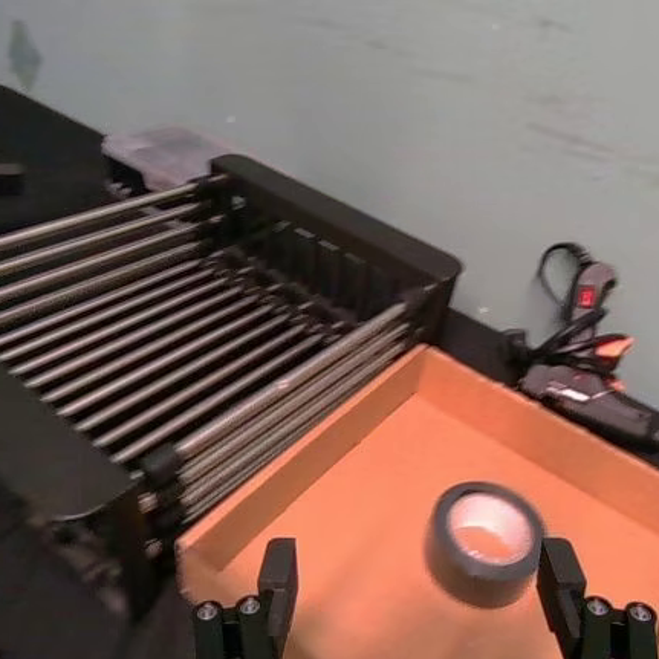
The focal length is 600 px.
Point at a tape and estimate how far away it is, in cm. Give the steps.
Position in the image: (483, 528)
Endpoints: (470, 602), (497, 484)
Span in pixels = √((497 − 470)² + (602 − 484)²) = 121 px
Physical span ≈ 6.1 cm
Depth = focal length × physical span / span in pixels = 600 × 6.1 / 121 = 30.2 cm
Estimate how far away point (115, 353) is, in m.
0.381
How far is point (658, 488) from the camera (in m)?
0.334
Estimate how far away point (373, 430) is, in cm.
37.5
